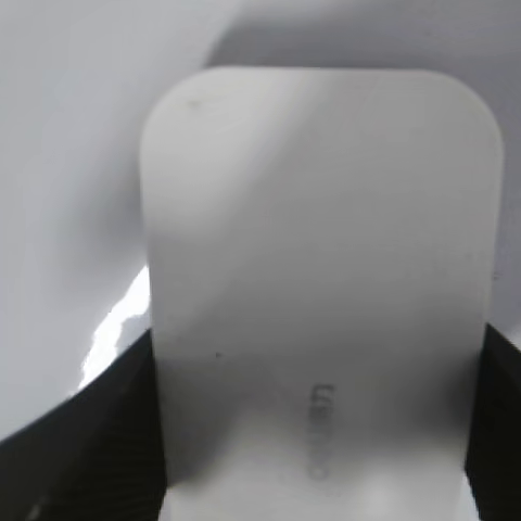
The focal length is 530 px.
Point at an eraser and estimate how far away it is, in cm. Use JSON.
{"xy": [320, 272], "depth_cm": 9.9}
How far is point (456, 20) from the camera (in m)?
0.120
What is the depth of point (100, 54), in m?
0.123
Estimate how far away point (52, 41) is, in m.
0.122
